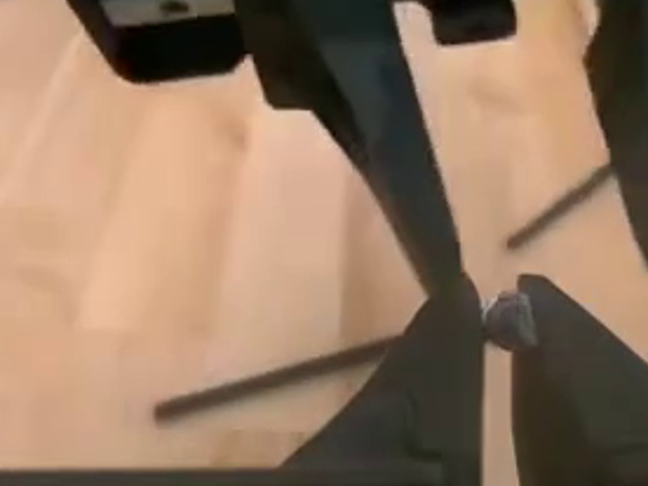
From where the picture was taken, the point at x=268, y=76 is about 173 millimetres away.
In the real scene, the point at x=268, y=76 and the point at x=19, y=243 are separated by 168 millimetres, point to point.
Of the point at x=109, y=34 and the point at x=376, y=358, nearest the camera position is the point at x=109, y=34.
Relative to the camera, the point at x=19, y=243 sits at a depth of 303 millimetres.
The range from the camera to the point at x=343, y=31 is 140 millimetres.
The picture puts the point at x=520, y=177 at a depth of 346 millimetres.
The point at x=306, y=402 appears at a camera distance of 267 millimetres.
